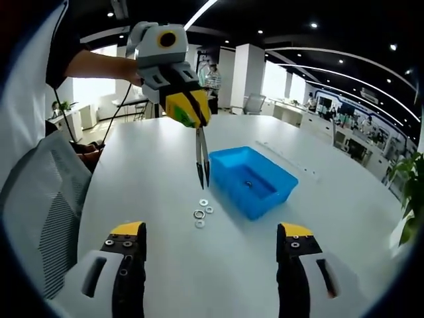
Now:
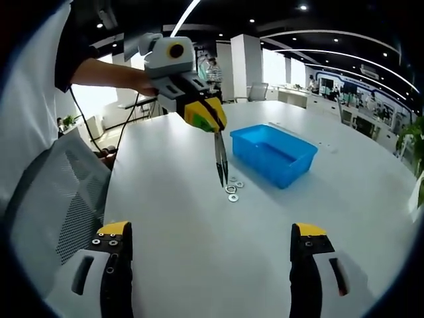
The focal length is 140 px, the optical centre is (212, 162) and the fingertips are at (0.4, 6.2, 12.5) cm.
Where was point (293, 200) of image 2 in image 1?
[261, 233]
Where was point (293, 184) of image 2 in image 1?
[266, 215]
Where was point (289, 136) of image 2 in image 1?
[271, 164]
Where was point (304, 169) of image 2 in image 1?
[280, 200]
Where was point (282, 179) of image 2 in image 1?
[253, 211]
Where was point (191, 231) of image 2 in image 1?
[155, 249]
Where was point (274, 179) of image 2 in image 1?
[245, 209]
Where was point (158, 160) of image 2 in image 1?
[142, 164]
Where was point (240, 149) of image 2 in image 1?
[217, 172]
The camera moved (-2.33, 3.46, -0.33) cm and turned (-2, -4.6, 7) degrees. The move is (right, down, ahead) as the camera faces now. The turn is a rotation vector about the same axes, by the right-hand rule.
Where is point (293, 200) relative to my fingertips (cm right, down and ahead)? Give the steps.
Match in image 1: (261, 233)
Lens distortion: too large to triangulate
Depth by eye ≈ 19.4 cm
Right of the camera ≈ 13.0 cm
Down from the camera ≈ 6.2 cm
Offset = (right, down, depth) - fingertips = (13.0, 6.2, 19.4) - (0.4, 6.2, 12.5) = (12.6, 0.0, 6.9) cm
Would the fingertips close on that exact spot? no
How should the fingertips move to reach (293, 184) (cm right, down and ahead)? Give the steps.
Match in image 1: (266, 215)
Lens distortion: too large to triangulate
Depth by eye ≈ 22.5 cm
Right of the camera ≈ 14.9 cm
Down from the camera ≈ 4.1 cm
Offset = (right, down, depth) - fingertips = (14.9, 4.1, 22.5) - (0.4, 6.2, 12.5) = (14.5, -2.1, 10.0) cm
Would the fingertips close on that exact spot? no
